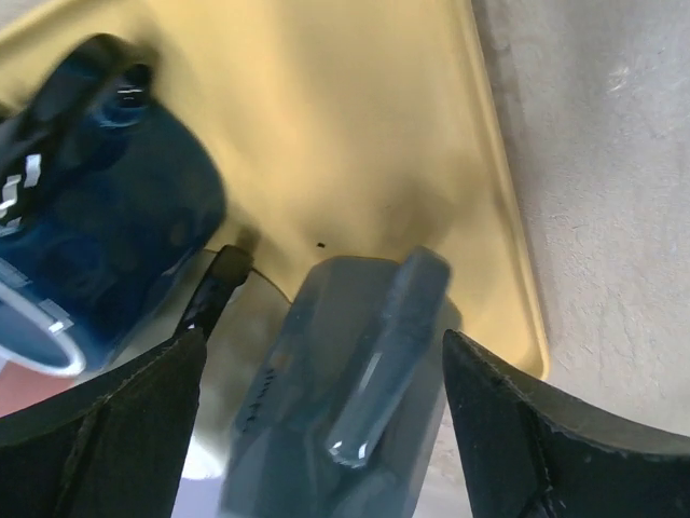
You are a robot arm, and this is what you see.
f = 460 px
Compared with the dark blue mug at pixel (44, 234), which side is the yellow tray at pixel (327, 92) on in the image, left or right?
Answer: right
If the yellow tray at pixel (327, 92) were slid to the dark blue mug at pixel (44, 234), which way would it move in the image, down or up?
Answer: down
